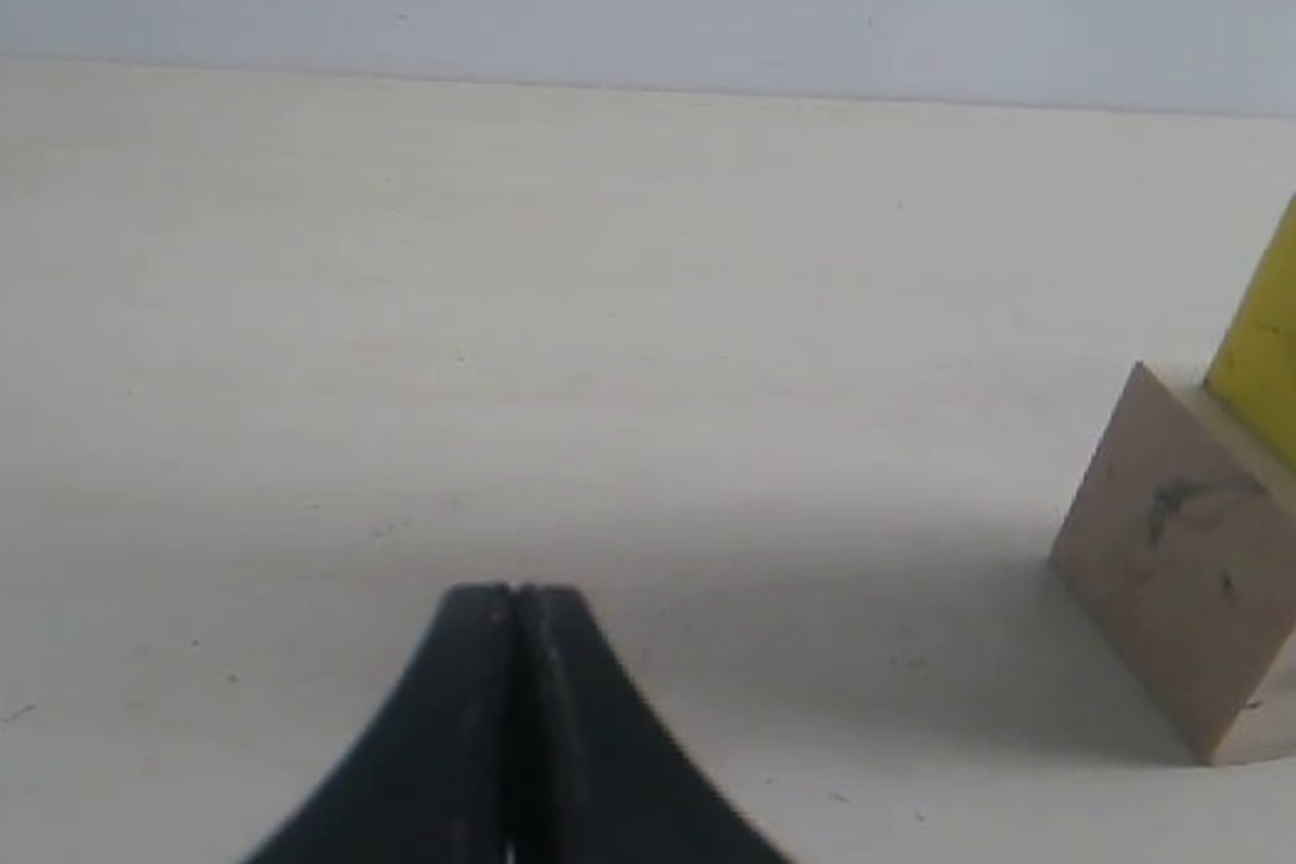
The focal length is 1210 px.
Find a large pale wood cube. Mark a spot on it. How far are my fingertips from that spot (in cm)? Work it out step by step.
Where the fingertips would meet: at (527, 676), depth ≈ 12.0 cm
Large pale wood cube: at (1183, 541), depth ≈ 32.7 cm
Ahead = object depth − fingertip depth = 32.7 − 12.0 = 20.7 cm
Right of the fingertips ≈ 17.8 cm
Down from the fingertips ≈ 1.9 cm
Distance = √(ahead² + right² + down²) = √(20.7² + 17.8² + 1.9²) = 27.4 cm
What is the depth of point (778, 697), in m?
0.333
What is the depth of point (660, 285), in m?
0.506
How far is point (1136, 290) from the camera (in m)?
0.529
